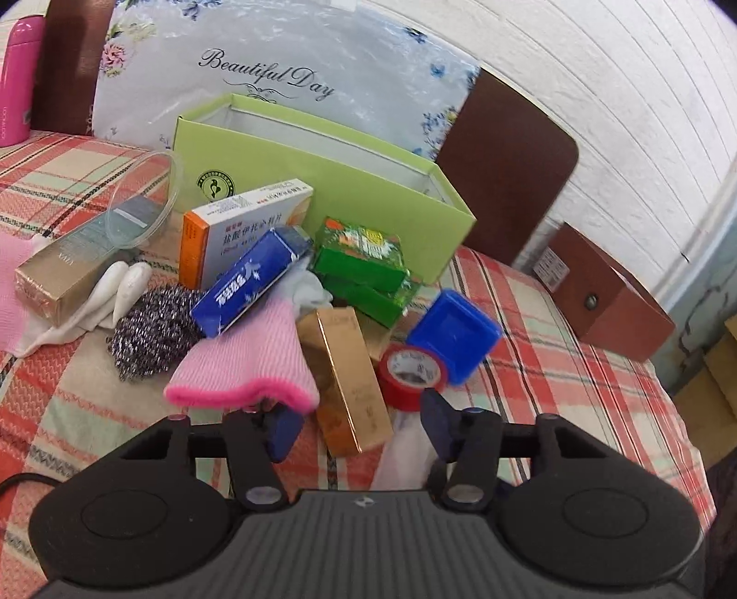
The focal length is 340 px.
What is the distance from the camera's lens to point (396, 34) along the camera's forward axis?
30.3cm

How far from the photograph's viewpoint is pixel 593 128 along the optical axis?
1.300ft

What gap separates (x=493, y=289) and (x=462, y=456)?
0.375m

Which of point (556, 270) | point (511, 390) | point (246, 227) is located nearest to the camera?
point (246, 227)

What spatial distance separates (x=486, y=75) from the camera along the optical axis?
1.115 feet

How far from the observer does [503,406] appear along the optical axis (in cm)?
27.2

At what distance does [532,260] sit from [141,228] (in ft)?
1.908

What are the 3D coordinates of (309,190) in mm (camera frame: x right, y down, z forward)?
(-42, -95, 255)

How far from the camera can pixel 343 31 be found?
0.973 ft

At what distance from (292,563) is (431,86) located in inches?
17.73

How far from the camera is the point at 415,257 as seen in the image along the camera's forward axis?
323mm

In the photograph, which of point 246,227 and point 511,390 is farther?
point 511,390

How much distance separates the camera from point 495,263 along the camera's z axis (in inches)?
19.03

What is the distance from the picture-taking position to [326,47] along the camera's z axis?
30.8cm

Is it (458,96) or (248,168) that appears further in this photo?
(458,96)

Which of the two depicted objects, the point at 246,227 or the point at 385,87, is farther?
the point at 385,87

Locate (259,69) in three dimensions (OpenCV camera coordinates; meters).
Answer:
(-0.123, -0.287, 0.317)

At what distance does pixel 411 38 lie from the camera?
306 millimetres

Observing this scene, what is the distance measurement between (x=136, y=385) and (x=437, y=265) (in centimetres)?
27.9

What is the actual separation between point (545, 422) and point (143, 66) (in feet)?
1.686

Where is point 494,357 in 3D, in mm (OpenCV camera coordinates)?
(128, 45, 318)

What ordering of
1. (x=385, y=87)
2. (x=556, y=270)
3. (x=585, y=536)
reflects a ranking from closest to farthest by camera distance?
(x=585, y=536) → (x=385, y=87) → (x=556, y=270)

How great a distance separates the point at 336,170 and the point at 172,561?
27.0 cm
